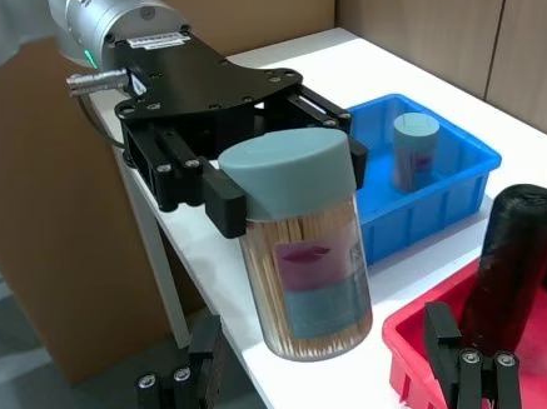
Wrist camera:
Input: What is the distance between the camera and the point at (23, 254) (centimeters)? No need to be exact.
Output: about 87cm
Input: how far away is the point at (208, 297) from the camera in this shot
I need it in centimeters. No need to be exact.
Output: about 48cm
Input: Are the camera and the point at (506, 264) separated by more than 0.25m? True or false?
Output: true
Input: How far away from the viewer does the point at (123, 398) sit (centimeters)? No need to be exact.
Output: about 109cm
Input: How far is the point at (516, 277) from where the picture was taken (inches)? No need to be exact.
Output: about 13in
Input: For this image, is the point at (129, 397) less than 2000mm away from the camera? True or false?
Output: true
